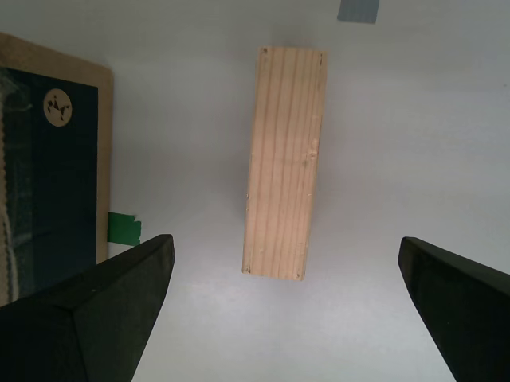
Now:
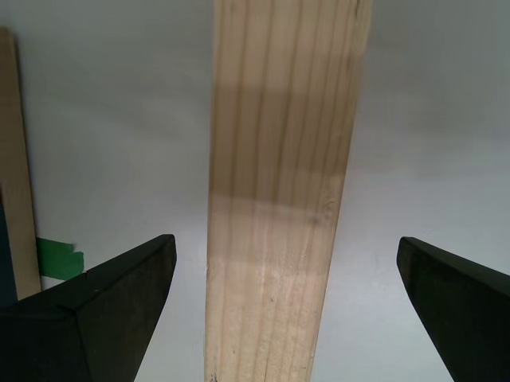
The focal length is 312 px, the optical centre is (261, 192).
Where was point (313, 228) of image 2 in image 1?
[305, 167]
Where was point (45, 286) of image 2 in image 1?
[109, 250]
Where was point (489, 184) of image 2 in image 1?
[413, 162]
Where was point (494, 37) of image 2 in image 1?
[404, 75]
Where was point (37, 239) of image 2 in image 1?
[108, 213]
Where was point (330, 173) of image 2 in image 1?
[312, 138]
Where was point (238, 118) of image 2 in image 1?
[266, 112]
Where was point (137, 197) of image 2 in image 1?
[185, 179]
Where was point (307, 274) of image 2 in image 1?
[302, 194]
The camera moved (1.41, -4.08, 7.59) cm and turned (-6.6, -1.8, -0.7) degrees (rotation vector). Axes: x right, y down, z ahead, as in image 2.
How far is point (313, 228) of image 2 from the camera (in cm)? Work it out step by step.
Match in image 1: (305, 167)
Lens distortion: small
Without the rotation = (305, 167) rotated by (6.6, 1.8, 0.7) degrees = (316, 131)
Parallax in y = 131 - 228 = -97 px
Pixels from centre = 131 - 192 = -61 px
Depth = (focal length * move down - pixels from centre * move ahead) / parallax = (312 * (-4.08) - (-61) * 7.59) / (-97) = (-1272.96 - (-462.99)) / (-97) = -809.97 / (-97) = 8.4 cm
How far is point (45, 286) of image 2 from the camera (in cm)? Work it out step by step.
Match in image 1: (109, 250)
Lens distortion: small
Without the rotation = (109, 250) rotated by (6.6, 1.8, 0.7) degrees = (123, 211)
Parallax in x = 123 - 45 = 78 px
Pixels from centre = 123 - 261 = -138 px
Depth = (focal length * move right - pixels from centre * move ahead) / parallax = (312 * 1.41 - (-138) * 7.59) / 78 = (439.92 - (-1047.42)) / 78 = 1487.34 / 78 = 19.1 cm
